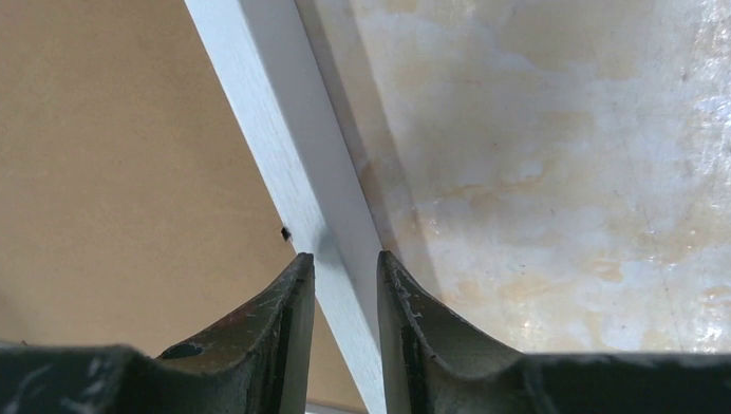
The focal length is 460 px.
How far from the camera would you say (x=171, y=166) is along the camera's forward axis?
191mm

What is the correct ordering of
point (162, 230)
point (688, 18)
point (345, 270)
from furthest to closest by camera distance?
point (162, 230), point (345, 270), point (688, 18)

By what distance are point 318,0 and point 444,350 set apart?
10.7cm

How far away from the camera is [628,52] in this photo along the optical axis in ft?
0.36

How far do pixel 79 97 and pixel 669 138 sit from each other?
0.22 metres

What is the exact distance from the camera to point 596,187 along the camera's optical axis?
5.12 inches

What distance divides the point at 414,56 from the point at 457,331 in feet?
0.27

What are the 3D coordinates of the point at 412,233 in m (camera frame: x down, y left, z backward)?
(0.010, -0.017, -0.166)

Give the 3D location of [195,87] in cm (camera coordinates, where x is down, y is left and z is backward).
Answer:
(-4.4, 6.2, -16.4)

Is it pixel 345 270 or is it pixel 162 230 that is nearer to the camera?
pixel 345 270

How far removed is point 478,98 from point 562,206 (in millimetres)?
41

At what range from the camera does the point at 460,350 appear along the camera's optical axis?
75 millimetres

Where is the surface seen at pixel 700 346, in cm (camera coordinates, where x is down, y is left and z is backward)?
(4.3, -10.4, -14.3)

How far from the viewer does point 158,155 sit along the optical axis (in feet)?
0.63

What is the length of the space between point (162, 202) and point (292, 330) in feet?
0.46

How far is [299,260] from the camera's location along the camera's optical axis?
13.3cm

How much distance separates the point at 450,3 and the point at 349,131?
53 mm

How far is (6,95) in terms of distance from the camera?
0.730 ft

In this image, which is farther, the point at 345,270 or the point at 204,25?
the point at 345,270

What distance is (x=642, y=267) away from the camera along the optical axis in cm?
13.7

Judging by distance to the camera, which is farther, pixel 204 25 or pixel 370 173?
pixel 370 173

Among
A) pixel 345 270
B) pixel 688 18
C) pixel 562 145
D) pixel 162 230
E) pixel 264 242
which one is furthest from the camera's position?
pixel 162 230

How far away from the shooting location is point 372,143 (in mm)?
153
